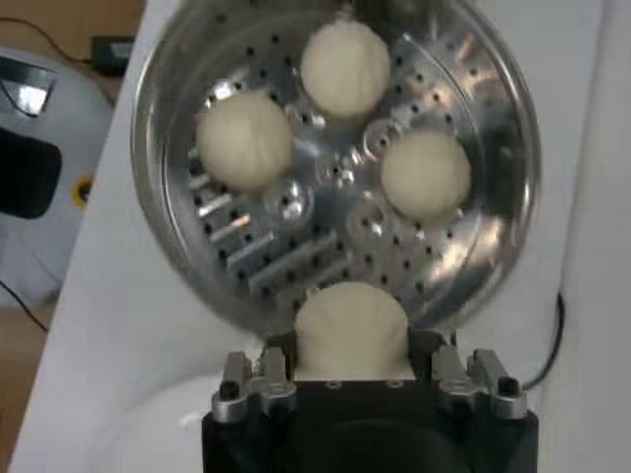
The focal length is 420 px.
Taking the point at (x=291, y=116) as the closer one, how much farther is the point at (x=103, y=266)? 11 centimeters.
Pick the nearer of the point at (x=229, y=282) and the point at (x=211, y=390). The point at (x=229, y=282).
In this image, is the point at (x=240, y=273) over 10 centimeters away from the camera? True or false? True.
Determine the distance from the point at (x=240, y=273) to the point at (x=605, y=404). 52 centimeters.
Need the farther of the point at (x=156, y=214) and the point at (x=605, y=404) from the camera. The point at (x=605, y=404).
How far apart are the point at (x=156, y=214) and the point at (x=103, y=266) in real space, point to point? 24 centimeters.
